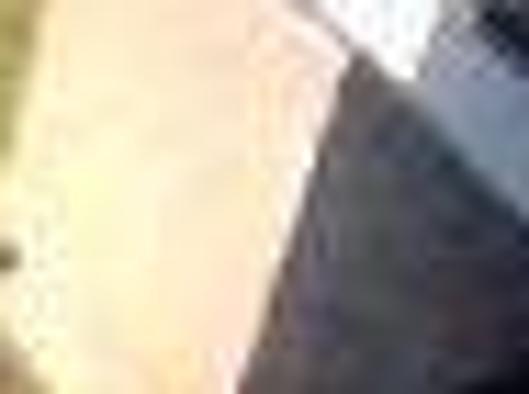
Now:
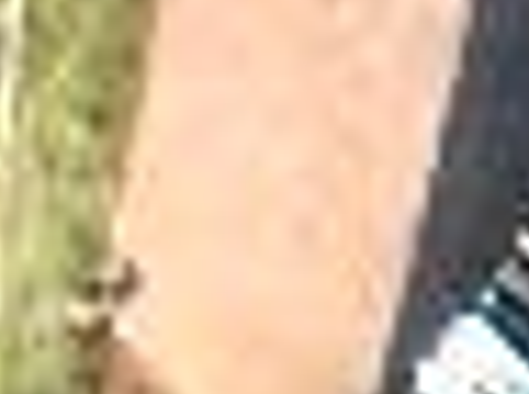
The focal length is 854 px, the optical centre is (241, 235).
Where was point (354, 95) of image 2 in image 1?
[223, 114]
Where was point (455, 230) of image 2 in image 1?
[312, 273]
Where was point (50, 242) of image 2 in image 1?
out of view
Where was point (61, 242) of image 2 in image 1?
out of view
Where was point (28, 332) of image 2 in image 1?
out of view
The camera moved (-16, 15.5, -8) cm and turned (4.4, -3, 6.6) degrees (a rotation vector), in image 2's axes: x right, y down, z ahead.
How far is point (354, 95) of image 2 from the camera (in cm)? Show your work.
Match in image 1: (223, 114)
Lens distortion: small
With the camera's turn undone = (223, 114) rotated by (-4.4, 3, -6.6) degrees = (258, 180)
Disparity in x = 258 − 354 = -96 px
Pixels from centre = 258 − 241 = 17 px
Depth = (focal length × move right − pixels from centre × move ahead) / disparity = (854 × (-16) − 17 × (-8)) / (-96) = (-13664 − (-136)) / (-96) = -13528 / (-96) = 140.9 cm
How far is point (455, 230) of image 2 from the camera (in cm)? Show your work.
Match in image 1: (312, 273)
Lens distortion: small
With the camera's turn undone = (312, 273) rotated by (-4.4, 3, -6.6) degrees = (366, 328)
Disparity in y = 328 − 230 = 98 px
Pixels from centre = 328 − 235 = 93 px
Depth = (focal length × move down − pixels from centre × move ahead) / disparity = (854 × 15.5 − 93 × (-8)) / 98 = (13237 − (-744)) / 98 = 13981 / 98 = 142.7 cm
